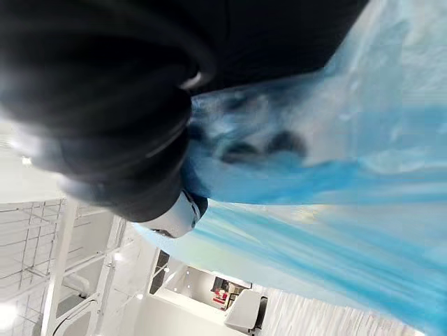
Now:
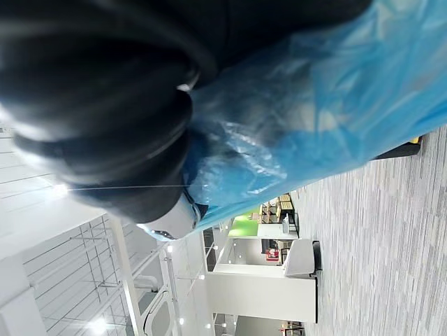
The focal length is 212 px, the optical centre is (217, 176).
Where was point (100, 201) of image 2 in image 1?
on the gripper
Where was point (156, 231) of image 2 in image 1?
on the gripper
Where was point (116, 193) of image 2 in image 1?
on the gripper
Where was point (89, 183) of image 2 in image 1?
on the gripper
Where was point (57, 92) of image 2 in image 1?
on the gripper
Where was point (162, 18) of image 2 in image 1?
on the gripper
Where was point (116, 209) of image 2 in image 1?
on the gripper
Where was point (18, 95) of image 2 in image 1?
on the gripper
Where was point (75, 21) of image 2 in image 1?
on the gripper
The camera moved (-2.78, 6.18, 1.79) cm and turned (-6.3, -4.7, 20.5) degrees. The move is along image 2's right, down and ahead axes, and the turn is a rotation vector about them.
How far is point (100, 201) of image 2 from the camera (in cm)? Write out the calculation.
Match in image 1: it moves with the camera, so can't triangulate
Depth by eye: about 5.8 cm
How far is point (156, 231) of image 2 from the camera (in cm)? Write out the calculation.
Match in image 1: it moves with the camera, so can't triangulate
Depth by eye: about 8.2 cm
